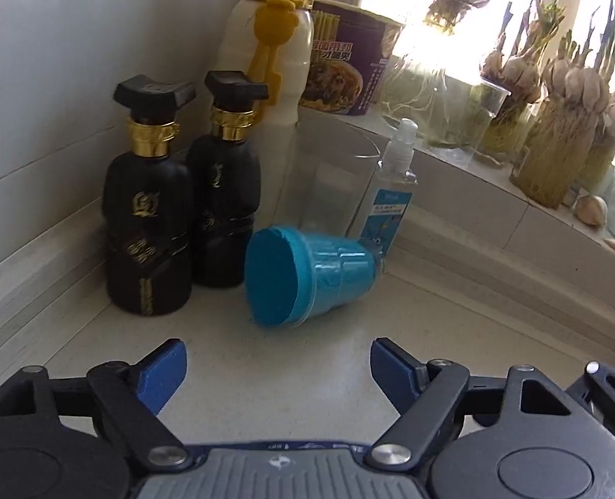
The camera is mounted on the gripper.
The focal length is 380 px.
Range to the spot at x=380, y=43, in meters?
About 0.302 meters from the camera.
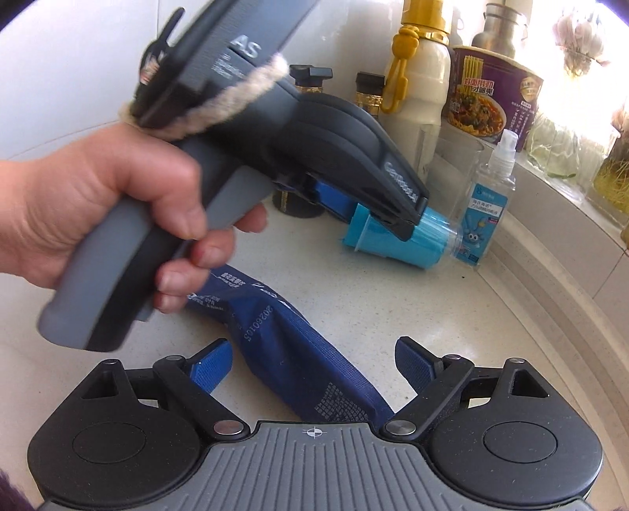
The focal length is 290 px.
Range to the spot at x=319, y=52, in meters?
About 0.245 meters from the camera.
